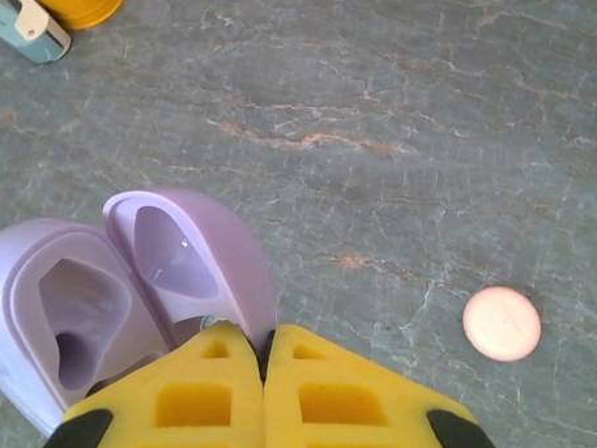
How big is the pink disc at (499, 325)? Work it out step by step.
Physical size ~ 4.9 cm
Edges: (476, 349), (527, 298)
Size in pixels = sqrt((527 - 476)**2 + (349 - 298)**2) = 72 px
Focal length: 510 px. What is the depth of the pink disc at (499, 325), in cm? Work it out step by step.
Distance from the camera = focal length * physical size / size in pixels = 510 * 4.9 / 72 = 34.7 cm
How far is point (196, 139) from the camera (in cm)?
47.3
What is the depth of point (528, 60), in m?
0.446
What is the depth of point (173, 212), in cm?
7.8
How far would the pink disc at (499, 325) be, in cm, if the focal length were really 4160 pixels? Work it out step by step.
Distance from the camera = focal length * physical size / size in pixels = 4160 * 4.9 / 72 = 283.1 cm
